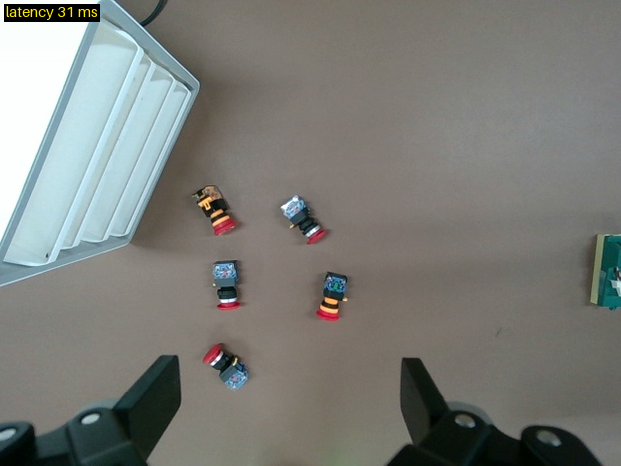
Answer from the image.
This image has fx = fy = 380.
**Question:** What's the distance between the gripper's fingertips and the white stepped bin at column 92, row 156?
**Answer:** It's 35.1 centimeters.

